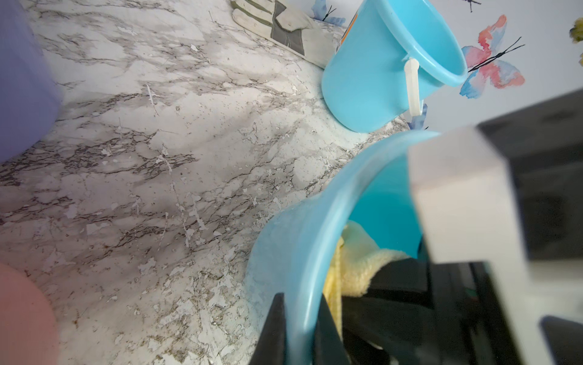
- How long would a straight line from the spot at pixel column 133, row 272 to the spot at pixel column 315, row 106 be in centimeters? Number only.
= 36.6
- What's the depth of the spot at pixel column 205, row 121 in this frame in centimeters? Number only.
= 28.5
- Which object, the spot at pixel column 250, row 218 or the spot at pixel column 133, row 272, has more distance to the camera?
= spot at pixel column 250, row 218
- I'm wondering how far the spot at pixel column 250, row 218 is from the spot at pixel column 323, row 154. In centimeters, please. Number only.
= 17.7
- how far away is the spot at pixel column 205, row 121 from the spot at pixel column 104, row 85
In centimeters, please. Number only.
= 11.3
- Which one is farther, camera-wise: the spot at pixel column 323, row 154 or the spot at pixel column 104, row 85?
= spot at pixel column 323, row 154
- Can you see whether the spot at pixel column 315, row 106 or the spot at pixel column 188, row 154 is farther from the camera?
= spot at pixel column 315, row 106
